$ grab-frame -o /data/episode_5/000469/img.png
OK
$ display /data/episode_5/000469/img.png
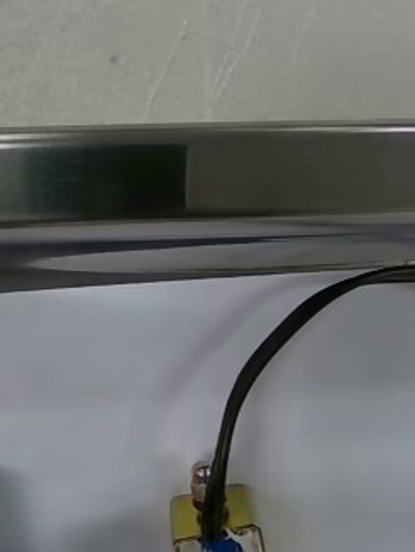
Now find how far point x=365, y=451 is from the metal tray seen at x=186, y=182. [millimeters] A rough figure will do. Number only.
73
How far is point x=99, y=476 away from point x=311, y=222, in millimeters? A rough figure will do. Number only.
64
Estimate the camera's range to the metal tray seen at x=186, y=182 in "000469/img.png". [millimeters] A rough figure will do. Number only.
84
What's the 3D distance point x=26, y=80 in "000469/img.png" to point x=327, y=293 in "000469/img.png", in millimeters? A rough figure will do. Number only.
63
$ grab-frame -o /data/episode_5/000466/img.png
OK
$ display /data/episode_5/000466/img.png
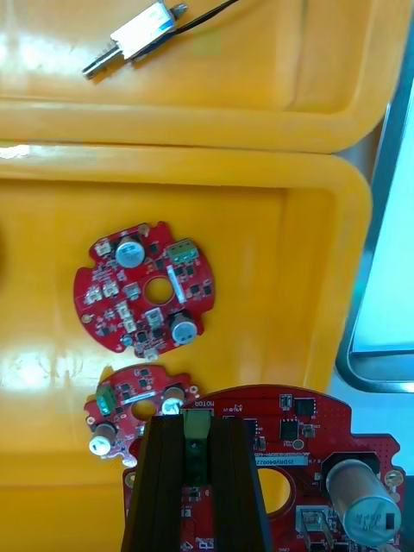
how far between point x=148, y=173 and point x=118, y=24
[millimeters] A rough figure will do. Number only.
97
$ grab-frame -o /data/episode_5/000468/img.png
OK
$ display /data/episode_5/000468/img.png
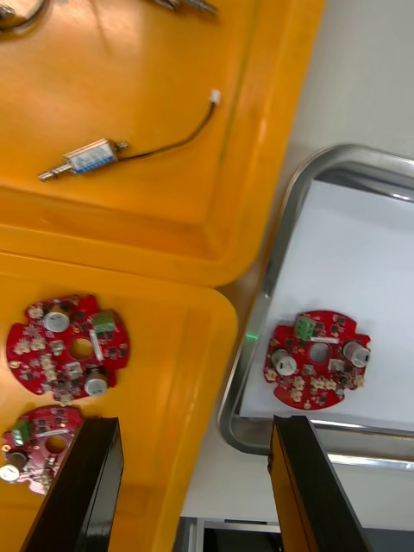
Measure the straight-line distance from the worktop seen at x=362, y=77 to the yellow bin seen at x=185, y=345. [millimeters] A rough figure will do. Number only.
227
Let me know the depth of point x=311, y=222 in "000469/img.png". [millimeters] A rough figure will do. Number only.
91
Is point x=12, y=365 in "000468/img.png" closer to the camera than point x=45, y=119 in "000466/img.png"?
no
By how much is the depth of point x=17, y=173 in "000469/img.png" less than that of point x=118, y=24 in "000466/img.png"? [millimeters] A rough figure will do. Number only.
94
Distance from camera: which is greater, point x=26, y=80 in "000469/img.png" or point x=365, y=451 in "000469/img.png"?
point x=365, y=451 in "000469/img.png"
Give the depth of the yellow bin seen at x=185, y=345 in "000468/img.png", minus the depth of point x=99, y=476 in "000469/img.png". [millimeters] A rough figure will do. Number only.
142
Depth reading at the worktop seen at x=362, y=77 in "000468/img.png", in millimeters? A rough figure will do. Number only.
225
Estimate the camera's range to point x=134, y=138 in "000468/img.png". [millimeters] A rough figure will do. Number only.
225
